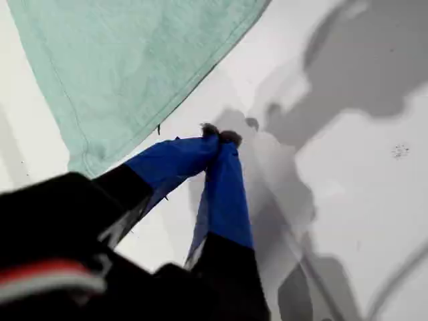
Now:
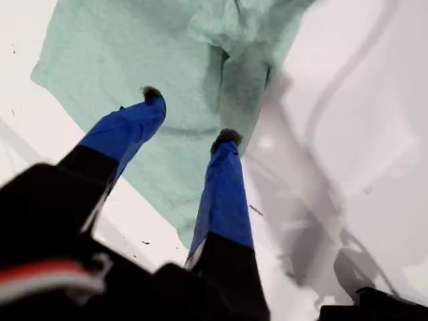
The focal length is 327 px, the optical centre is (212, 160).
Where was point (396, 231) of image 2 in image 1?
[393, 259]
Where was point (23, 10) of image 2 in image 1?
out of view
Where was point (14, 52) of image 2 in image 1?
out of view
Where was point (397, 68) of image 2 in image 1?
out of view
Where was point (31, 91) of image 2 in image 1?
out of view
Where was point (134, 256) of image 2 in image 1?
hidden
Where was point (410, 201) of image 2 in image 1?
out of view
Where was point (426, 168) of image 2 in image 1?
out of view
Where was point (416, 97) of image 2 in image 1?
out of view
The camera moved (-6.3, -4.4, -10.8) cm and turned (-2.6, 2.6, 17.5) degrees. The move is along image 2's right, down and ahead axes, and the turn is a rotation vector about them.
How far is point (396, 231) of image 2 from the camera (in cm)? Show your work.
Match in image 1: (393, 259)
Lens distortion: small
Without the rotation = (393, 259) rotated by (2.6, -2.6, -17.5) degrees = (391, 186)
Parallax in y = 186 − 231 = -45 px
Pixels from centre = 186 − 160 = 26 px
Depth = (focal length × move down − pixels from centre × move ahead) / parallax = (327 × (-4.4) − 26 × (-10.8)) / (-45) = (-1438.8 − (-280.8)) / (-45) = -1158 / (-45) = 25.7 cm
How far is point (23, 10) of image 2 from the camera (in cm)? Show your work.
Match in image 1: out of view, so can't triangulate
Depth by eye ≈ 34.6 cm
